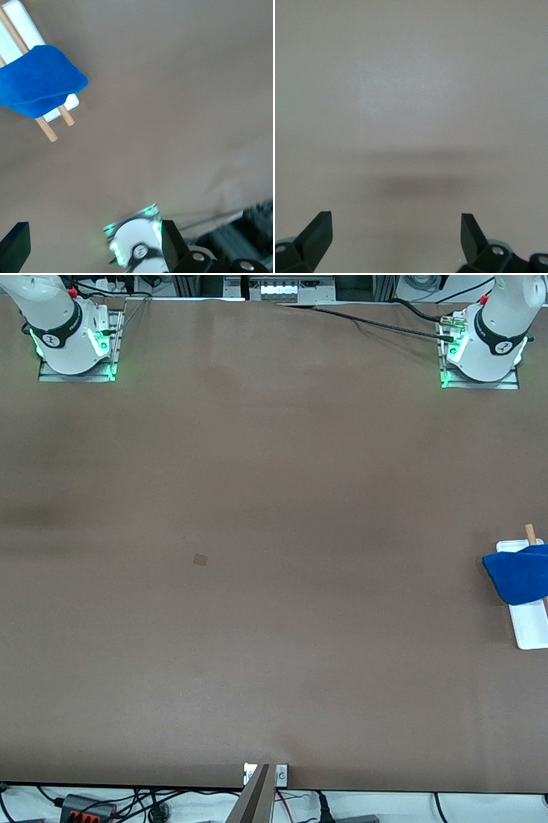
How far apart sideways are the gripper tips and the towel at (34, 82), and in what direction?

Left 11.6 cm.

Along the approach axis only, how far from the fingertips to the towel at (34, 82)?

21.6 cm.

